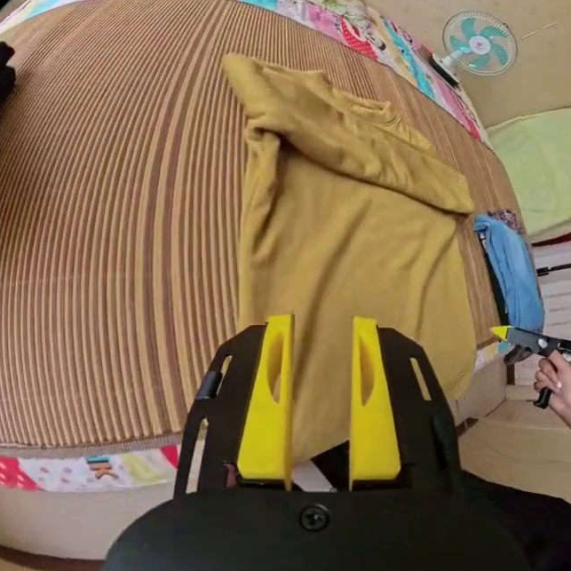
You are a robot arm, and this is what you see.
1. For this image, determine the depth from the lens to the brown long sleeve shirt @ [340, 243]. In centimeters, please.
Around 29.8 centimeters.
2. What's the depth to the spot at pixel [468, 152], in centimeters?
Depth: 61.6 centimeters.
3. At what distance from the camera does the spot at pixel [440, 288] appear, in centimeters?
Depth: 35.6 centimeters.
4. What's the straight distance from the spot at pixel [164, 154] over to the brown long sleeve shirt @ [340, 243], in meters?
They're about 0.224 meters apart.
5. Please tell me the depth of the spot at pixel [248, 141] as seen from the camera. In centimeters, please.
Roughly 28.4 centimeters from the viewpoint.
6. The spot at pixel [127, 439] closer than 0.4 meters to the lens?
Yes
